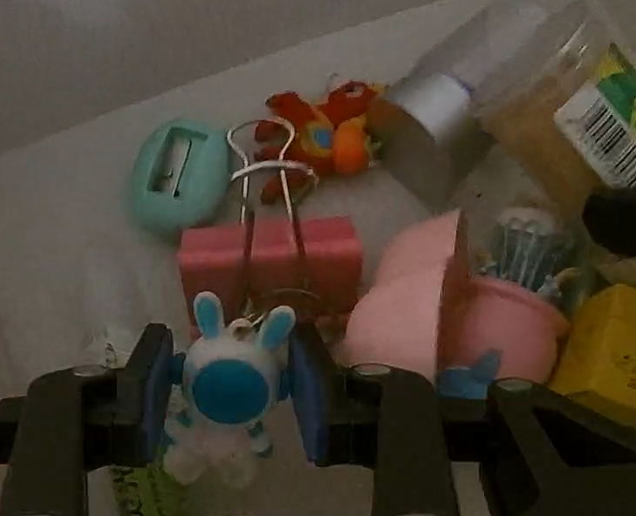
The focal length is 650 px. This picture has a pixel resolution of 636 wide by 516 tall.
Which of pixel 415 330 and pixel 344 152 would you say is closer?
pixel 415 330

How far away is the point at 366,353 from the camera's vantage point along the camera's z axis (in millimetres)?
149

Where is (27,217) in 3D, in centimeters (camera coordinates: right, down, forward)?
(-9.6, -1.2, 20.1)

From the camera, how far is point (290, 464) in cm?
18.5

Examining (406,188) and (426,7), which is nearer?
(406,188)

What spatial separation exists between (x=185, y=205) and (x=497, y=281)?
9.2 cm

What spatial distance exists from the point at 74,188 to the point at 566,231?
0.16m

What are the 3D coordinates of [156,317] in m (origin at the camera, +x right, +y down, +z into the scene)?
(-0.049, 0.019, 0.195)

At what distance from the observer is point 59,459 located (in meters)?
0.07

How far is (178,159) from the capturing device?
0.643ft

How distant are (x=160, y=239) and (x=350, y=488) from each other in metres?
0.10

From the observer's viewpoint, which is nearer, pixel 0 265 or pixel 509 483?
pixel 509 483

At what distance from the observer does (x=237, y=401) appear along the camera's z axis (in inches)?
5.57

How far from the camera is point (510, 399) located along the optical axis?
0.10 meters

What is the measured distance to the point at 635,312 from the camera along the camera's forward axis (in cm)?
15.8

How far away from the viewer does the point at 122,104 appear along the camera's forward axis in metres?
0.21

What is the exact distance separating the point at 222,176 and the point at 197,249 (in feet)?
0.10
